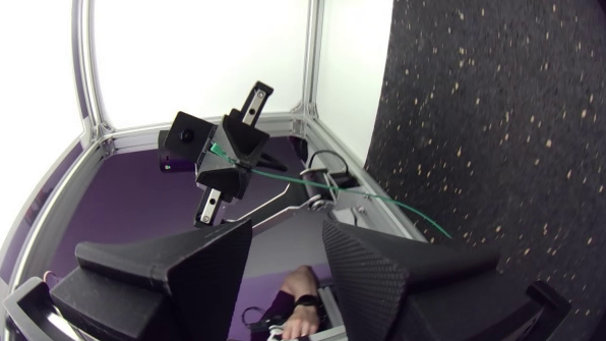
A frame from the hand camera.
> Which object has the greater depth, the point at (x=431, y=299) or the point at (x=117, y=186)?
the point at (x=117, y=186)
> which one closer to camera, the point at (x=275, y=125) or the point at (x=181, y=32)?
the point at (x=181, y=32)
> Depth of the point at (x=363, y=54) from the viewer in inches?
approx. 17.9 in
> How far back from the lens is the point at (x=108, y=74) in inches?
approx. 19.5 in
> What's the 3D distance the point at (x=275, y=125) to the point at (x=363, y=54) in inches?
approx. 15.6 in
> What's the z-distance of the point at (x=147, y=214) from the camera in inches?
approx. 66.2 in
